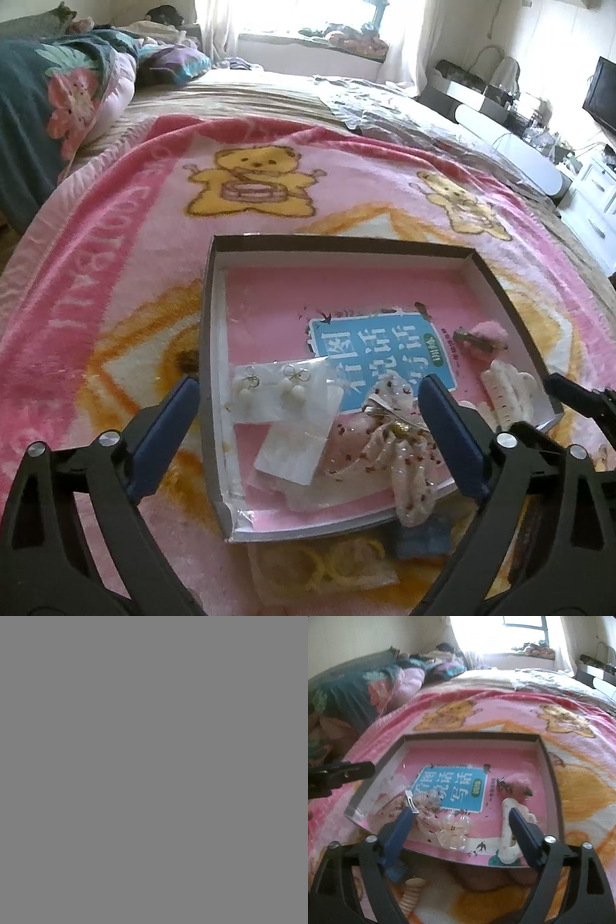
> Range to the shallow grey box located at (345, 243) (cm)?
27.4
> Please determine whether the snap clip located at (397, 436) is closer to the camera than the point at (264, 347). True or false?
True.
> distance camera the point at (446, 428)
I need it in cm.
8.8
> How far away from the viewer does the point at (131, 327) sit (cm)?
21.1
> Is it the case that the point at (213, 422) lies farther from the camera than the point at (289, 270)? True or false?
False.
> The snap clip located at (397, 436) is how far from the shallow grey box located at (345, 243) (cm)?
18.2
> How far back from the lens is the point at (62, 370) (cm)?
17.3
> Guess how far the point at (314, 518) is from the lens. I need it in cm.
14.7
